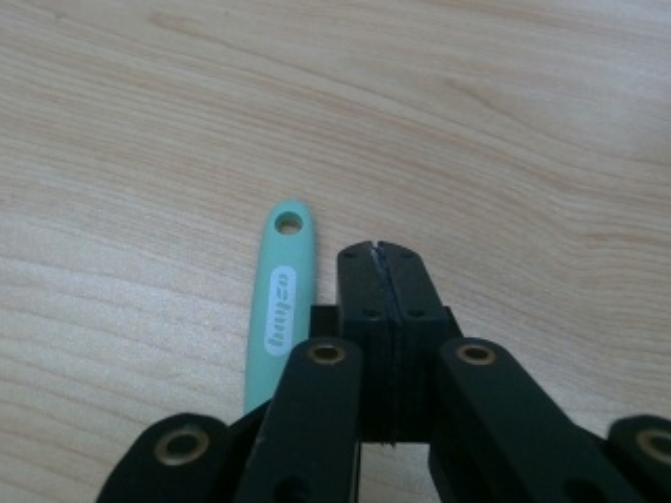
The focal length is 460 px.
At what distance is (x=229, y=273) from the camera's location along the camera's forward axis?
13.5cm

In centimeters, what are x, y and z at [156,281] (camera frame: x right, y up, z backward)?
(-5.3, -0.9, -13.4)

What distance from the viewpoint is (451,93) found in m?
0.16

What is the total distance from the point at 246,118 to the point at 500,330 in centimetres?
10.7

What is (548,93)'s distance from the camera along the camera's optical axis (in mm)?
161

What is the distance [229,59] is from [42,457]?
0.455ft

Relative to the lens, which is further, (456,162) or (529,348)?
(456,162)

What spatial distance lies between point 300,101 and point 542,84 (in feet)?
0.28

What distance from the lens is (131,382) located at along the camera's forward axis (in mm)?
122

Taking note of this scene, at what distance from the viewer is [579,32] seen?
0.17 meters

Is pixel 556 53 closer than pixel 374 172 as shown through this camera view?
No

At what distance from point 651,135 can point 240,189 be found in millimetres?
140

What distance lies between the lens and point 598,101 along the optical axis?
16.0 centimetres

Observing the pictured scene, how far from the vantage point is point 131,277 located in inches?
5.29

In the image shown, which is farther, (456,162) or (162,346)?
(456,162)

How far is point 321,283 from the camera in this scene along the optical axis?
5.25 inches

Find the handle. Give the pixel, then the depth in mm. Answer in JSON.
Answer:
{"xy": [282, 300], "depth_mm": 123}

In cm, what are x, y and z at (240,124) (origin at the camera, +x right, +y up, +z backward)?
(-3.3, 4.4, -15.6)
